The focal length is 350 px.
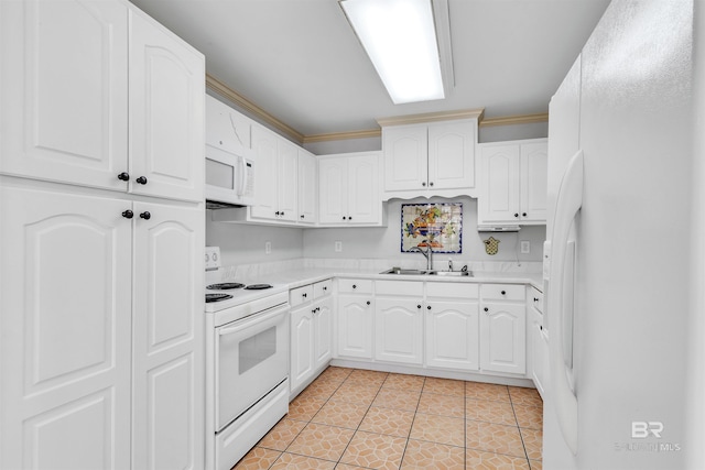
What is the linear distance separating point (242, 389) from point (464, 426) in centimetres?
147

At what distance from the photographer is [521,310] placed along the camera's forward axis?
9.54 feet

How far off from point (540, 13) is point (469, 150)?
147 centimetres

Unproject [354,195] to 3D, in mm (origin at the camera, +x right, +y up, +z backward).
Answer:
(17, 415, -3650)

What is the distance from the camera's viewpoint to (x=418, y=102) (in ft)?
10.1

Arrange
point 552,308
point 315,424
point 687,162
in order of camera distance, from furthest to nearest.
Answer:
point 315,424, point 552,308, point 687,162

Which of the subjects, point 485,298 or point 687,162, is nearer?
point 687,162

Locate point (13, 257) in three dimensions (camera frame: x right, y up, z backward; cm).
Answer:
(-97, -6, -100)

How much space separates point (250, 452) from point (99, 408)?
3.58ft

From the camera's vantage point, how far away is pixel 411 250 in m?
3.76

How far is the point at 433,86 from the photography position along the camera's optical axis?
246 centimetres

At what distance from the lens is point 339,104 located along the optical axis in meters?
3.14

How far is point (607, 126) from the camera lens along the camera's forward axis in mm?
553

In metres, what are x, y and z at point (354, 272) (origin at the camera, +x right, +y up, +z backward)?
(0.02, -0.38, -3.56)

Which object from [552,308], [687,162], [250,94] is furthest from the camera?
[250,94]

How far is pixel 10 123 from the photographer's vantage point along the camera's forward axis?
0.98 m

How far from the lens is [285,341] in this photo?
8.13 feet

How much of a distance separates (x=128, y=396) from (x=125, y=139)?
983mm

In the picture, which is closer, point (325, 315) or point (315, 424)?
point (315, 424)

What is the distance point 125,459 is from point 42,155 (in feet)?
3.69

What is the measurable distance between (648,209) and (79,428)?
1622 mm

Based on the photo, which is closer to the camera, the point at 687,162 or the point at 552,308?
the point at 687,162

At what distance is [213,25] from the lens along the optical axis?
1979 millimetres
